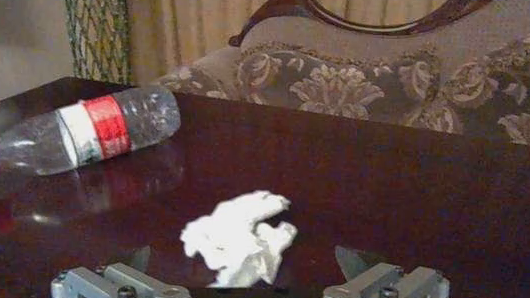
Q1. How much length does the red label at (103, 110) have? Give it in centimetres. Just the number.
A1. 5.9

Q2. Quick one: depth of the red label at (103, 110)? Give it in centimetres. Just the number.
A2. 38.6

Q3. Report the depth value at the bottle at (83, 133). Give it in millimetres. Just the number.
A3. 376

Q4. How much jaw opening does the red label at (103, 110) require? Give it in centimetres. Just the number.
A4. 2.9

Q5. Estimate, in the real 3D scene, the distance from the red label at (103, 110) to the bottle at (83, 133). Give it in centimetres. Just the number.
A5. 3.0

